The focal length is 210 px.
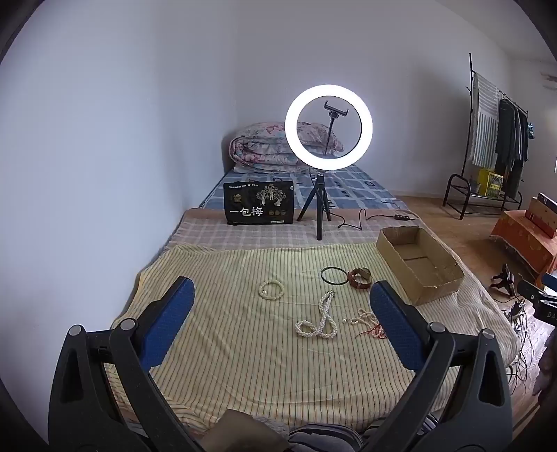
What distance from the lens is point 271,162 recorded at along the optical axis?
52.43 inches

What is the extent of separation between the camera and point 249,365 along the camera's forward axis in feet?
0.976

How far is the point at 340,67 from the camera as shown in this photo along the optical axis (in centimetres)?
141.8

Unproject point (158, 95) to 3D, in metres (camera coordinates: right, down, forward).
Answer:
(-0.356, -0.367, 0.481)

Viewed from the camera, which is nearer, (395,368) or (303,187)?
(395,368)

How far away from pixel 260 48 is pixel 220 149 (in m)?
1.000

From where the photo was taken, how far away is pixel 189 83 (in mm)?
670

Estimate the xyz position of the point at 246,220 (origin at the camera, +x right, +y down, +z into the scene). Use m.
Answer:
(-0.110, 0.002, 0.717)

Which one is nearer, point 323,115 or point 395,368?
point 395,368

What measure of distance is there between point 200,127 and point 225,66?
24.69 inches

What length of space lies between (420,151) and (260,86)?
1624mm

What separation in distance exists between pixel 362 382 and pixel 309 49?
1.996 m

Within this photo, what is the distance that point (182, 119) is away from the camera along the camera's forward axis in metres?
0.674

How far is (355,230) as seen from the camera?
2.292 feet

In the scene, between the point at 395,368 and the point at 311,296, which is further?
the point at 311,296

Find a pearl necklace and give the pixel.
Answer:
(325, 319)

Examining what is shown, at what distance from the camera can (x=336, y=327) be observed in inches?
14.34

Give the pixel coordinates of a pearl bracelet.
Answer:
(271, 289)

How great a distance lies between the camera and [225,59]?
3.525ft
